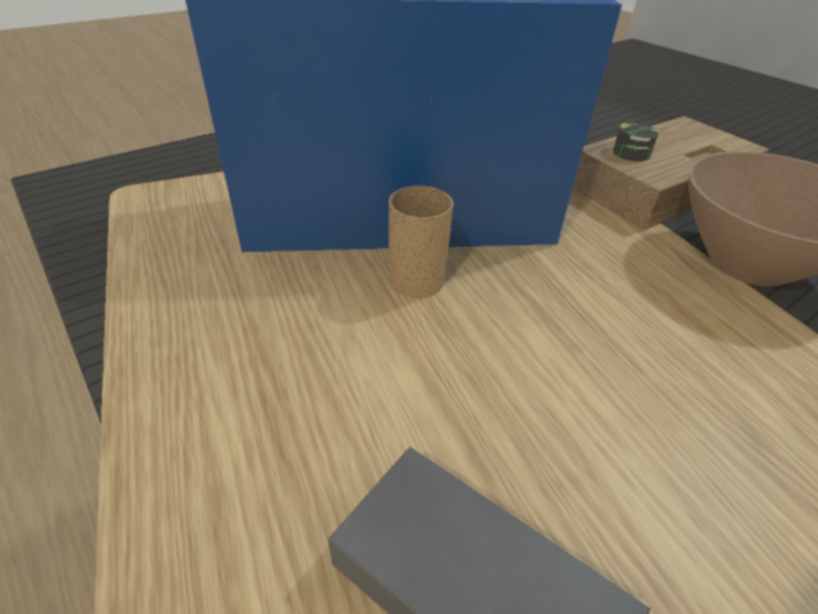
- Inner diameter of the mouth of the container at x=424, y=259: 3.4 centimetres
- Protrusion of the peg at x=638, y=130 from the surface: 1.9 centimetres
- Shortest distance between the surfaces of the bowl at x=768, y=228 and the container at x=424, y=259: 15.4 centimetres
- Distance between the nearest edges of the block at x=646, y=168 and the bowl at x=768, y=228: 1.5 centimetres
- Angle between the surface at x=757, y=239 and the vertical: 23 deg
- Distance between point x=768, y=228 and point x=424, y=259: 25.7 centimetres
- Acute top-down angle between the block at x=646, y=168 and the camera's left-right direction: 33 deg
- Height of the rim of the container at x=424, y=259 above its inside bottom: 5.3 centimetres
